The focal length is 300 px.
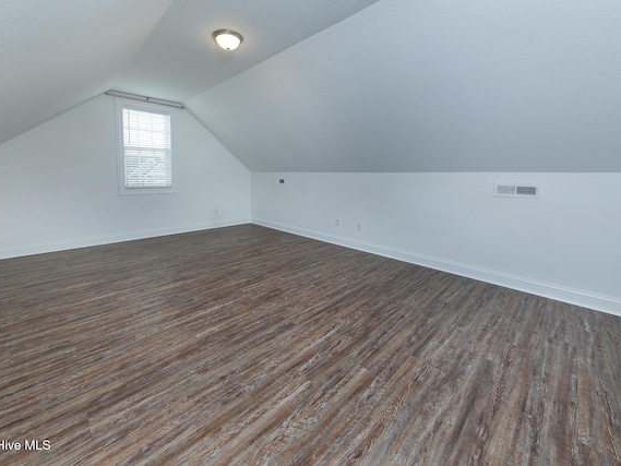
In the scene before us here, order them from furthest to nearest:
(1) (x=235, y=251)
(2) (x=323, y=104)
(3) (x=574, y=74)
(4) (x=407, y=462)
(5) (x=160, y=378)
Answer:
(1) (x=235, y=251) → (2) (x=323, y=104) → (3) (x=574, y=74) → (5) (x=160, y=378) → (4) (x=407, y=462)

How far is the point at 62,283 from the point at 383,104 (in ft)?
12.6

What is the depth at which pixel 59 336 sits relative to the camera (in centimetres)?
209

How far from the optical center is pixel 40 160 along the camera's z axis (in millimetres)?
4004

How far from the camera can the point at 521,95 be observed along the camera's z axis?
8.13 ft

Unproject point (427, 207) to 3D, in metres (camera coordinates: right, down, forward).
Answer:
(1.52, -0.33, 3.97)

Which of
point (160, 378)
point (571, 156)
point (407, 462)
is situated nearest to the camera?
point (407, 462)

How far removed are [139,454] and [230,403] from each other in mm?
439

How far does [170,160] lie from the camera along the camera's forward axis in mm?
5378

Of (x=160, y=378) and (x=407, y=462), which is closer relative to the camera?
(x=407, y=462)

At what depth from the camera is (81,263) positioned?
3.72m

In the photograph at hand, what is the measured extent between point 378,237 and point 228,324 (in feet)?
9.23

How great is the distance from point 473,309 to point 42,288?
4.15 m

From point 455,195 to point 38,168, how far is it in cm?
551

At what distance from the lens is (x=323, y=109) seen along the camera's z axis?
3.69m

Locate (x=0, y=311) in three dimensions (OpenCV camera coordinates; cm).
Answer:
(-258, 65, 241)

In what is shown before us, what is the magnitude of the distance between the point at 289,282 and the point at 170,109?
405 cm

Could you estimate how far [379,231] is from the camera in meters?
4.51

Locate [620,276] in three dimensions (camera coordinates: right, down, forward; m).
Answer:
(2.75, 0.39, 2.76)

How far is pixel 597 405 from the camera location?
165 cm

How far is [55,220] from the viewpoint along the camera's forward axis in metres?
4.22

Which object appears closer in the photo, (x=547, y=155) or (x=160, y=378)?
(x=160, y=378)
